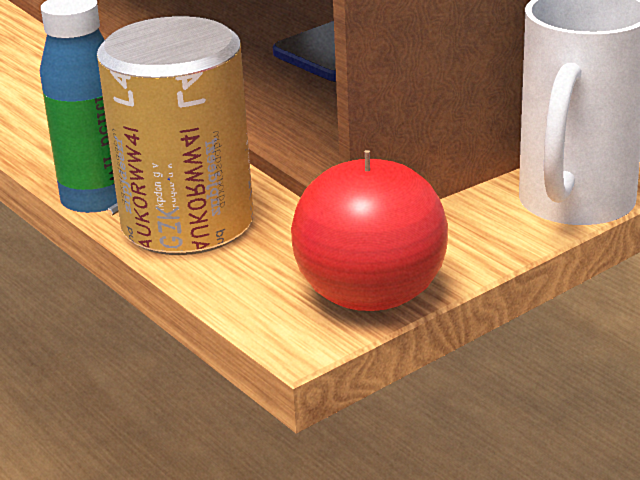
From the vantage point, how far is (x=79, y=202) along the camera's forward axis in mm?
766

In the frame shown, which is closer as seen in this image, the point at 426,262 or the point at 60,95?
the point at 426,262

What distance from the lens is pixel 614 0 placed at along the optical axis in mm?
726

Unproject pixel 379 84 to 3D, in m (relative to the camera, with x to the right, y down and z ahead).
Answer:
(0.031, -0.081, 0.703)

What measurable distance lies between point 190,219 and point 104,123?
8.2 centimetres

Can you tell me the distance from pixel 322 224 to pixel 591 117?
164 mm

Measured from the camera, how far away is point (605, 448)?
4.972ft

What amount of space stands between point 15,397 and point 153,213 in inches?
39.35

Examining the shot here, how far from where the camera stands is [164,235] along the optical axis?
0.71 metres

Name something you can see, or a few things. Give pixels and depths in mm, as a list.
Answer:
- can (177, 133): 683 mm

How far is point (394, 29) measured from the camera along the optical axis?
69.4cm

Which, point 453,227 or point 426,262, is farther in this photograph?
point 453,227

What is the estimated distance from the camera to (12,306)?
5.974 ft

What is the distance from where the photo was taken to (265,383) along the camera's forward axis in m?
0.64

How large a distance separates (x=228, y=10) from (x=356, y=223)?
42.2 centimetres

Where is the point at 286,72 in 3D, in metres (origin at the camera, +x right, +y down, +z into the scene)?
(-0.022, -0.112, 0.903)

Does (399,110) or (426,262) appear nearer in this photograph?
(426,262)

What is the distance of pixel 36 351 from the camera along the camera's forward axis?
1.73m
